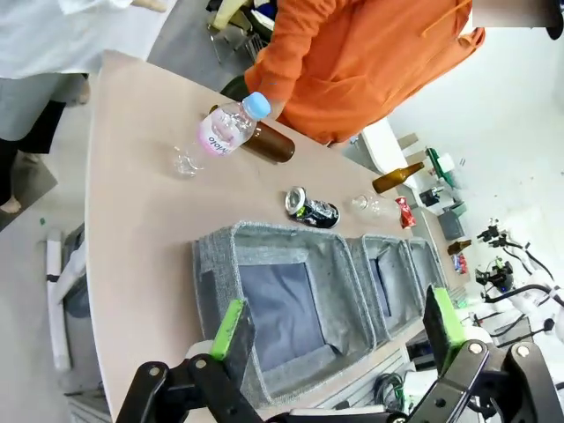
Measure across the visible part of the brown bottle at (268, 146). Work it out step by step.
Real size ≈ 5.6 cm
Opposite edges: (263, 156), (278, 132)
Apparent size = √((278 - 263)² + (156 - 132)²) = 28 px
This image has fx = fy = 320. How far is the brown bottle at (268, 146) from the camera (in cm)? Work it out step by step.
Distance from the camera = focal length × real size / apparent size = 320 × 5.6 / 28 = 64.0 cm
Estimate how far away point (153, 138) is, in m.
0.442
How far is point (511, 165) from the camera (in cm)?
285.2
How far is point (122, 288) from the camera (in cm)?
32.3
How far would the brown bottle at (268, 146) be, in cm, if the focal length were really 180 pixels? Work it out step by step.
Distance from the camera = focal length × real size / apparent size = 180 × 5.6 / 28 = 36.0 cm
